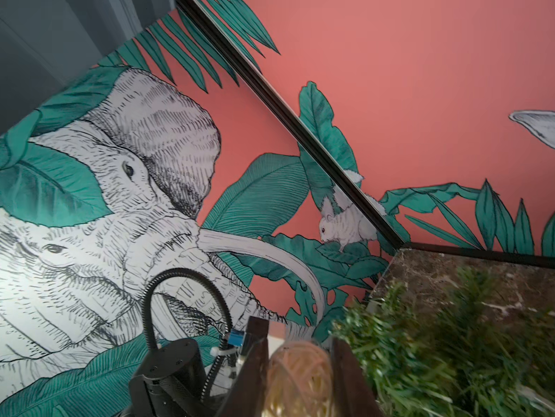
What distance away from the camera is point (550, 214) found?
1.226 feet

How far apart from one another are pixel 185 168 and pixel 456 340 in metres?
0.644

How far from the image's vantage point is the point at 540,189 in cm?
35.8

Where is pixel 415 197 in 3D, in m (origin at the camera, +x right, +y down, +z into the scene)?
(0.364, -0.025, 0.597)

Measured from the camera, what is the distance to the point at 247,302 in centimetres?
67.9

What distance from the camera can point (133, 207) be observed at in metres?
0.618

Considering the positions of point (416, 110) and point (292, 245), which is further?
point (292, 245)

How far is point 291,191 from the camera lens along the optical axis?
0.731m

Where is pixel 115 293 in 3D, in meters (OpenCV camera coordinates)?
(-0.388, 0.193, 0.602)

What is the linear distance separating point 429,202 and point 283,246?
1.346 feet

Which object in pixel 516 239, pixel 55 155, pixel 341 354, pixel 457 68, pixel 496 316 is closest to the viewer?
pixel 341 354

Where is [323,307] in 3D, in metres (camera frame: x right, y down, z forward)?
(0.148, 0.295, 0.740)

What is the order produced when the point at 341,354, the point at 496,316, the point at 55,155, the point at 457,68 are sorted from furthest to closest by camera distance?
the point at 55,155 > the point at 496,316 > the point at 457,68 > the point at 341,354

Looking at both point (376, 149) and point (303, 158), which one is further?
point (303, 158)

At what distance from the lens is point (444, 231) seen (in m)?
0.601

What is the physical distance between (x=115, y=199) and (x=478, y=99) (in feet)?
2.495

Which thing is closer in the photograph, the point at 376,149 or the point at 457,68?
the point at 457,68

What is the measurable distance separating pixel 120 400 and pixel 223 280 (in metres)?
0.346

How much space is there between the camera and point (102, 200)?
0.603 meters

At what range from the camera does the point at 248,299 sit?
680mm

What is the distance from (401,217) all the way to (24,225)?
944 millimetres

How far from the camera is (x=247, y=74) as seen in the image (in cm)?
69.8

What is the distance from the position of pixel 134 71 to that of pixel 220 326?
2.155 ft
